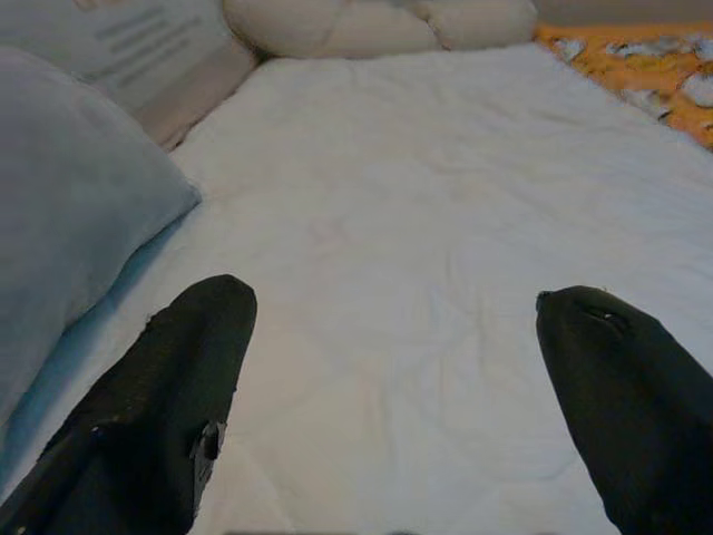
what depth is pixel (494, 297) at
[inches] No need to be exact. 15 in
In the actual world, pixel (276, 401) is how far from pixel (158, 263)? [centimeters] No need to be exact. 22 cm
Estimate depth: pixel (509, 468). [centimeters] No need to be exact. 28 cm
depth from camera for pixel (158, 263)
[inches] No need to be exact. 18 in
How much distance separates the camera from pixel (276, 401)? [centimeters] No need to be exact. 31 cm
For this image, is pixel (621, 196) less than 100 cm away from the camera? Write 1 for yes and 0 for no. 1
